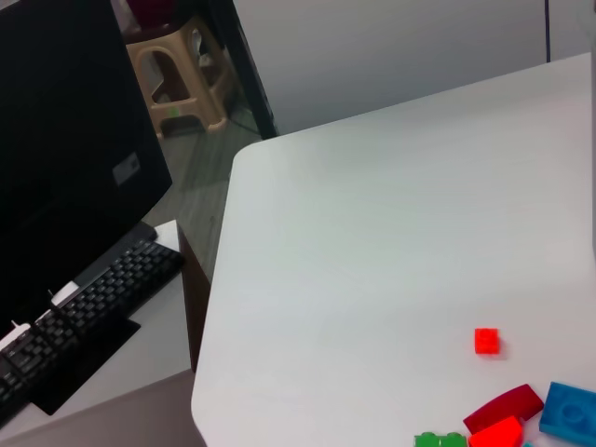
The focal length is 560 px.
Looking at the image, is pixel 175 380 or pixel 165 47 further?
pixel 165 47

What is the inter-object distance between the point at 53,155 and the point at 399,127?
17.15 inches

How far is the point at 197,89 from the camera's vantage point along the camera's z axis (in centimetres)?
240.8

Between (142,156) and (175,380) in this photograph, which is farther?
(142,156)

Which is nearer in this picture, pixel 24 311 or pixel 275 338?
pixel 275 338

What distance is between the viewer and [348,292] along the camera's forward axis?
480 millimetres

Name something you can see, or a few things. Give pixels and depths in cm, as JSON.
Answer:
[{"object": "red block", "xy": [486, 342], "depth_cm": 39.2}]

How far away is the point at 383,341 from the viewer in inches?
16.98

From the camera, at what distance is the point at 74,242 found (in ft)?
2.613

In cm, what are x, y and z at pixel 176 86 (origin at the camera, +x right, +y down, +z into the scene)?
(-57.3, -63.7, 255.8)

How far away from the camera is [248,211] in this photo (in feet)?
2.020

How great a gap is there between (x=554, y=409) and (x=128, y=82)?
68.7cm

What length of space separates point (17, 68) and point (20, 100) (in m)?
0.036

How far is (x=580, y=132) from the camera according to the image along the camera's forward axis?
21.46 inches

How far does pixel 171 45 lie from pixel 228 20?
51.02 inches

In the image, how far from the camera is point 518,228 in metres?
0.475

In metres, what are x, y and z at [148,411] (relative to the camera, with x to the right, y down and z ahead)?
(-0.211, 0.251, 0.775)

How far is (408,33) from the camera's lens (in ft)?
2.473
